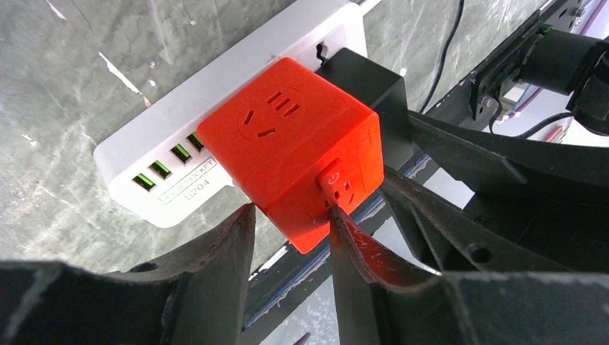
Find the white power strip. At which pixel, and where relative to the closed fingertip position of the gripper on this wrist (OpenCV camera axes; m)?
[165, 144], offset (-0.058, -0.032, -0.006)

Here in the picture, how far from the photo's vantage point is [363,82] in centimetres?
15.6

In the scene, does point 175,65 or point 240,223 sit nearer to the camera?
point 240,223

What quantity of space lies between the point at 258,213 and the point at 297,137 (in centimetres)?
14.7

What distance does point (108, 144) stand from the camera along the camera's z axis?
152 millimetres

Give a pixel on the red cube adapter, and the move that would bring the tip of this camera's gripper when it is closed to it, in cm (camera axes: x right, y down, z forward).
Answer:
(288, 144), offset (0.0, -2.9, -2.8)

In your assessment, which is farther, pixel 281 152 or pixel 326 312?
pixel 326 312

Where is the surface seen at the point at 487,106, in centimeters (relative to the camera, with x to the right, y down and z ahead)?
(22.8, -8.5, 38.2)

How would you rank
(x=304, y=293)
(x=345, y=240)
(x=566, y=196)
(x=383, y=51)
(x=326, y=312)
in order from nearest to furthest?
(x=345, y=240) < (x=566, y=196) < (x=383, y=51) < (x=304, y=293) < (x=326, y=312)

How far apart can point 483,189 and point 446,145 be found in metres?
0.041

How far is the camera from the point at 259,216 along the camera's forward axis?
26.1 cm

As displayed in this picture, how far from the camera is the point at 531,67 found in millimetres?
365

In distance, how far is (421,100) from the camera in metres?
0.311

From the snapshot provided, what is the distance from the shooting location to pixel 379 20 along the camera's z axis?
22.3 centimetres

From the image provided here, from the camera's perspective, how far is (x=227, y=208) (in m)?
0.233

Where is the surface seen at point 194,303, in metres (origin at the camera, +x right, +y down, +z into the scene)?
(-0.025, 0.030, 0.072)

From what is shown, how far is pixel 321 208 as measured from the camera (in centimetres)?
13.5

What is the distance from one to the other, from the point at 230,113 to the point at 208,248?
0.068 meters

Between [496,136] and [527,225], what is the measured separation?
0.048m
